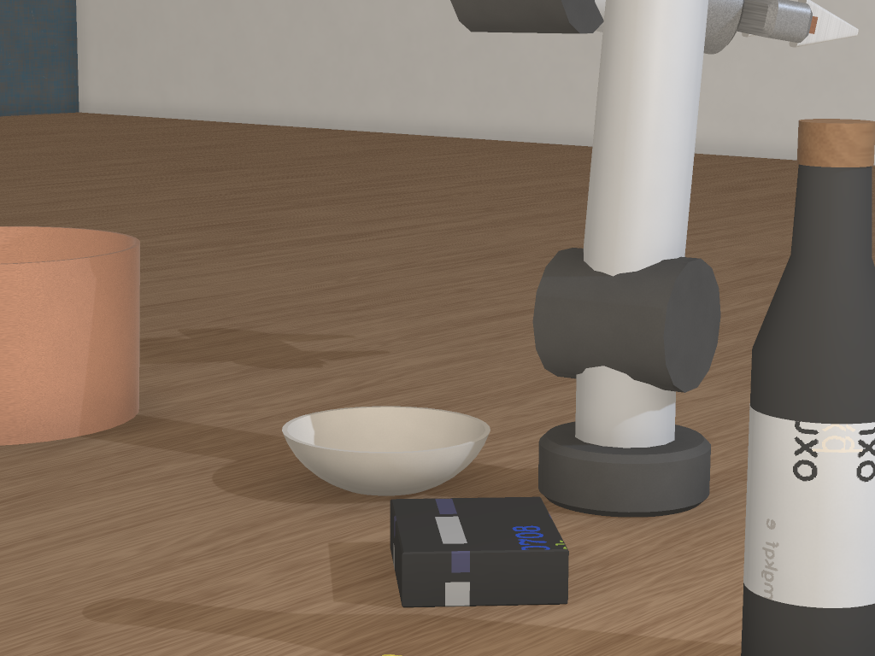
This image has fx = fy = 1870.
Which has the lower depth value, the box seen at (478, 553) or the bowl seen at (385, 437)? box
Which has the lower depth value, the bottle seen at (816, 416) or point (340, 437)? bottle seen at (816, 416)
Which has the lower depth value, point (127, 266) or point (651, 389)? point (651, 389)
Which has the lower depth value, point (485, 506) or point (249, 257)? point (485, 506)
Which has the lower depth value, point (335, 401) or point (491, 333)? point (335, 401)
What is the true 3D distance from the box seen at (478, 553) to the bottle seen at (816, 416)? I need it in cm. 19.7
